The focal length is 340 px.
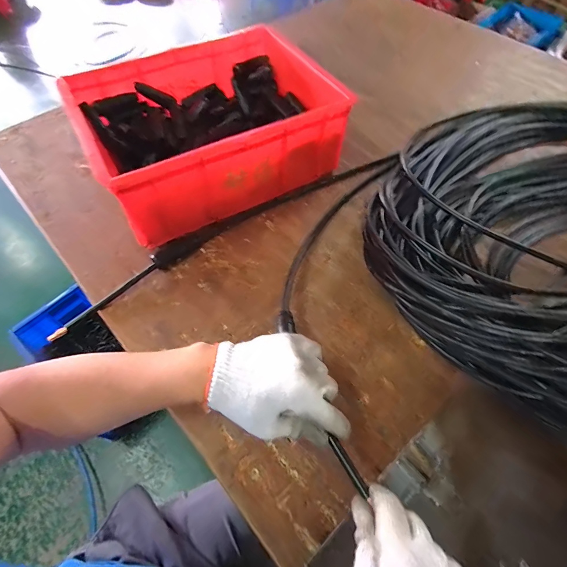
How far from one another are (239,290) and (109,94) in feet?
1.349

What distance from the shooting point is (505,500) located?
37.6cm

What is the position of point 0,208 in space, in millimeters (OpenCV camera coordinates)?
(-1331, -352, 1632)

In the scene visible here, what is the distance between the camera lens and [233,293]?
0.520m

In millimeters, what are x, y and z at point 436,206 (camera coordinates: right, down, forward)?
(258, -130, 576)

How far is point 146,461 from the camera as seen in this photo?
109.1 cm

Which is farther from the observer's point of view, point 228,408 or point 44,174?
point 44,174

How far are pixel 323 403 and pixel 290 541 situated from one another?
15.4 cm

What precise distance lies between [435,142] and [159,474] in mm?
1165

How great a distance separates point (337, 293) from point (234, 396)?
0.244m

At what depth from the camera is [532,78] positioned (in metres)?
0.862

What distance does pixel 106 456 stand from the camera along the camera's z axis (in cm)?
111.7

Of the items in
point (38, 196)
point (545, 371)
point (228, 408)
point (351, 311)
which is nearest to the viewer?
point (228, 408)

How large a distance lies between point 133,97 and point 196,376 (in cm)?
52.9

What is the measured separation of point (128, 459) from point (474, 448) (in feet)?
3.480

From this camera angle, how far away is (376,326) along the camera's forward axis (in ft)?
1.600

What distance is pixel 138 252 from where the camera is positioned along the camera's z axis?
544mm

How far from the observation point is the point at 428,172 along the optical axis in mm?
615

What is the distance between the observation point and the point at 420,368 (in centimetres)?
45.4

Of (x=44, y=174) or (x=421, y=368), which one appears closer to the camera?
(x=421, y=368)

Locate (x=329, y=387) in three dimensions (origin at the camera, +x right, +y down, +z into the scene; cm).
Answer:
(4.7, 10.8, 35.6)

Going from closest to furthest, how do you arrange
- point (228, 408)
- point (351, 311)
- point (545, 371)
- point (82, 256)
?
point (228, 408)
point (545, 371)
point (351, 311)
point (82, 256)

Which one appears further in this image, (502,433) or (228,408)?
(502,433)
